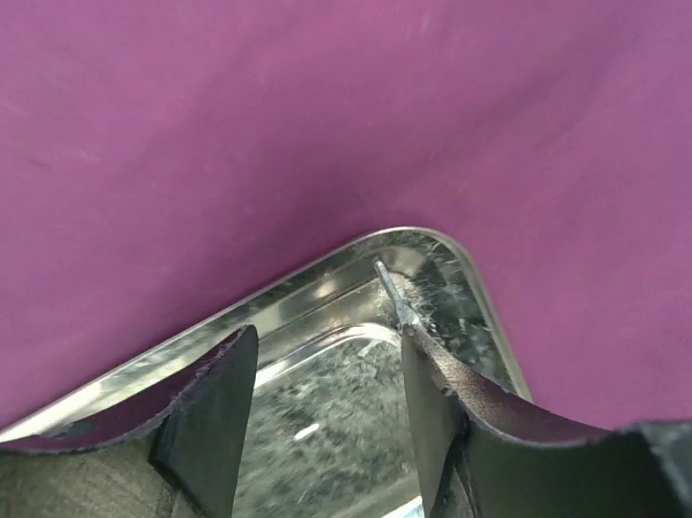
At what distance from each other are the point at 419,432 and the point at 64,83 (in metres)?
0.143

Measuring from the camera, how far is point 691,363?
0.734ft

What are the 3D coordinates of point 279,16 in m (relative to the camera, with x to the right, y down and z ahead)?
(-0.021, -0.075, 0.138)

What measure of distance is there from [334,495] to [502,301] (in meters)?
0.119

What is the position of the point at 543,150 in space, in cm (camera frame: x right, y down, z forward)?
(7.6, -4.1, 16.9)

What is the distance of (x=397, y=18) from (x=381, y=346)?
0.398 ft

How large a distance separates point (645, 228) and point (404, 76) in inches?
5.00

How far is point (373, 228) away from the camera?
16.7cm

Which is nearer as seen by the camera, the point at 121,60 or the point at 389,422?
the point at 121,60

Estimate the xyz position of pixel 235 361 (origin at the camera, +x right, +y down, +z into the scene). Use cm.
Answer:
(-2.8, 2.6, 11.6)

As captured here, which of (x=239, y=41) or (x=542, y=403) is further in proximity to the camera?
(x=542, y=403)

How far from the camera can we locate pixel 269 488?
7.91 inches

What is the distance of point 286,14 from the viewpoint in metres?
0.138

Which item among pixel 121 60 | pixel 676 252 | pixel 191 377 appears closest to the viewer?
pixel 191 377

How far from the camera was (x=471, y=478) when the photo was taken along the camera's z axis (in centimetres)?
6.8

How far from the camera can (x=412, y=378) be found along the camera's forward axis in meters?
0.123

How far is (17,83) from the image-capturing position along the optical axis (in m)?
0.132

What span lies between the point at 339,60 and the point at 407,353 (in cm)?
9.6

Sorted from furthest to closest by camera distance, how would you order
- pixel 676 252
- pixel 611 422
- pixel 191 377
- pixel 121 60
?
pixel 611 422, pixel 676 252, pixel 121 60, pixel 191 377

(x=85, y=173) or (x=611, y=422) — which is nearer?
(x=85, y=173)

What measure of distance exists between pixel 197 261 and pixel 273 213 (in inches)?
1.25

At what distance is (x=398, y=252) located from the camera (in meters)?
0.170

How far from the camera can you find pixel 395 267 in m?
0.172
